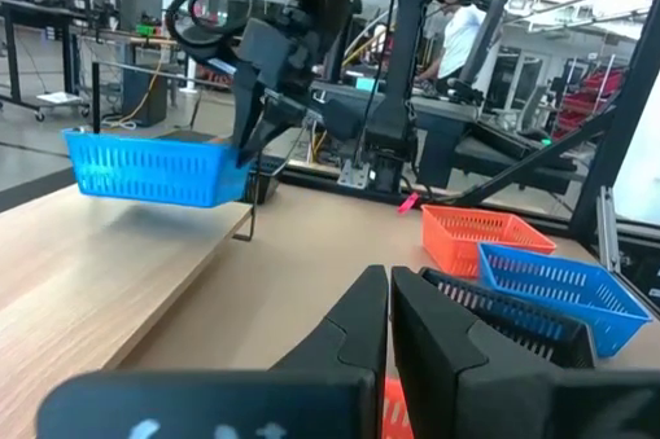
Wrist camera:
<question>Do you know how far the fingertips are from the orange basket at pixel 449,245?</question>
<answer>40.3 centimeters</answer>
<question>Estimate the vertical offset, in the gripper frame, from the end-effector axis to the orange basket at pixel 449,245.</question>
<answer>15.4 centimeters down</answer>
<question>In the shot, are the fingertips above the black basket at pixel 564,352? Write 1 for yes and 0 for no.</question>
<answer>1</answer>
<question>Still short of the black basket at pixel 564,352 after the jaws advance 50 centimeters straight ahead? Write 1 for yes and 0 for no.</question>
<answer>0</answer>
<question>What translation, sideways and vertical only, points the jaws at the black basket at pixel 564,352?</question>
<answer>17.5 centimeters to the right, 18.6 centimeters down</answer>
